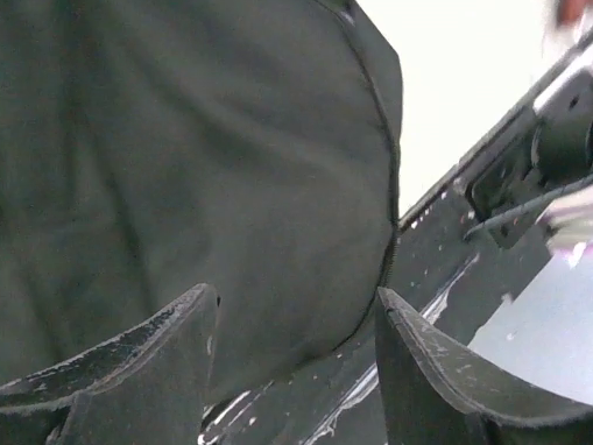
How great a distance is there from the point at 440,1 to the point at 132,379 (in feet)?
1.37

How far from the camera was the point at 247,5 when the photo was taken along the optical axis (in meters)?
0.28

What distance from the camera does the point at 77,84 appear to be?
0.26 meters

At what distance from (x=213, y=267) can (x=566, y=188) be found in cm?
31.3

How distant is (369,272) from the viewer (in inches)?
11.68

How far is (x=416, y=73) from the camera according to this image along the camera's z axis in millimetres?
402

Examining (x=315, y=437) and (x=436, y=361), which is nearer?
(x=436, y=361)

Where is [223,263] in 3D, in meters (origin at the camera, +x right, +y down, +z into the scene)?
(-0.042, 0.024, 0.289)

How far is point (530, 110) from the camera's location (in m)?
0.45

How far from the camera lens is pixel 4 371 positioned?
215 millimetres

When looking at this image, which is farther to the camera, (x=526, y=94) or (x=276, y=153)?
(x=526, y=94)

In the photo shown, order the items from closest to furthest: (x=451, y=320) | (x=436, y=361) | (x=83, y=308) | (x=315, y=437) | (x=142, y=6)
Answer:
(x=436, y=361)
(x=83, y=308)
(x=142, y=6)
(x=315, y=437)
(x=451, y=320)

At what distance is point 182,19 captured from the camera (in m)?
0.28

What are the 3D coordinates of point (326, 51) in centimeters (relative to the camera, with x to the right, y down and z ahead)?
(1.8, -9.9, 29.6)

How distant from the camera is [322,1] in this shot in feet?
1.00

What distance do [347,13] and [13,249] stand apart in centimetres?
22.5

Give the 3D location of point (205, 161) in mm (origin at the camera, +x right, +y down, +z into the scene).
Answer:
(-50, -34, 282)

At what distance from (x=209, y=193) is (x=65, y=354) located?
0.11 metres

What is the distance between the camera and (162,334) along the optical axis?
102 millimetres

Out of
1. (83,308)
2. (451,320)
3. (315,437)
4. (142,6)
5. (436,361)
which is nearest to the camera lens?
(436,361)

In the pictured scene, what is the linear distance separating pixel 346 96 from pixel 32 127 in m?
0.17

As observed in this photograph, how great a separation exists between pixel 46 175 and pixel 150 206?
5.5 centimetres
